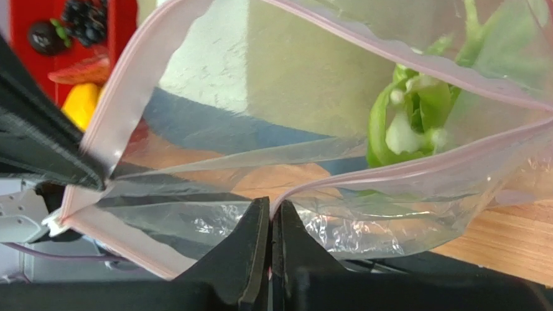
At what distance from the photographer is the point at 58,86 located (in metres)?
0.741

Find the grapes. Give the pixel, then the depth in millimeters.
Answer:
(84,15), 635 millimeters

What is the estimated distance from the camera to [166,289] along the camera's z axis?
0.111 feet

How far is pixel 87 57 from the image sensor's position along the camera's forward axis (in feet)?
2.303

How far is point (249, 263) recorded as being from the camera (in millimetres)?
86

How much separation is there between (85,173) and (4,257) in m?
0.875

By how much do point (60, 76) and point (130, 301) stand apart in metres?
0.710

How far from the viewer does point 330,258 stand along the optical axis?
91 mm

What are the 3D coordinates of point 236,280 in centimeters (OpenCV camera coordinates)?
(-0.8, 2.4, 7.5)

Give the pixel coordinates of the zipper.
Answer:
[437,160]

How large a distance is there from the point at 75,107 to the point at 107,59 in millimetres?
105

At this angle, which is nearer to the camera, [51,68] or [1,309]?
[1,309]

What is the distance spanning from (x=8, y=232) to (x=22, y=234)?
0.062ft

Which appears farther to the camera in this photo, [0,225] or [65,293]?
[0,225]

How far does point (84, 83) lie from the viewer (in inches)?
26.05

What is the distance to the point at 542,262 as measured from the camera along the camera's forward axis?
373 millimetres

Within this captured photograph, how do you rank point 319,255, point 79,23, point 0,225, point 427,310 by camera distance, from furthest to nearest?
point 79,23 → point 0,225 → point 319,255 → point 427,310

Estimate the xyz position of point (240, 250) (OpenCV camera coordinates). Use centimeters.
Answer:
(-0.8, 2.2, 9.4)

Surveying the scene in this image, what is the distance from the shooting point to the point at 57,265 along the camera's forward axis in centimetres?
80.3
